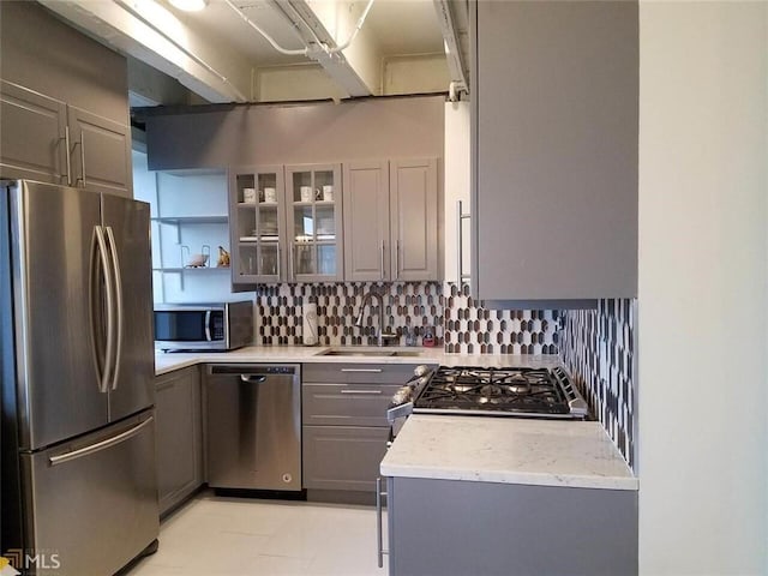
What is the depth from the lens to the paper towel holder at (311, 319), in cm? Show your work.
Edge pixels: (308, 299), (310, 345)
Actual size across the view ≈ 32.4 cm
Size in the image = √((310 − 308)² + (345 − 299)²) = 46 px
Focal length ≈ 520 px
Distance = focal length × actual size / size in the image = 520 × 32.4 / 46 = 366.3 cm
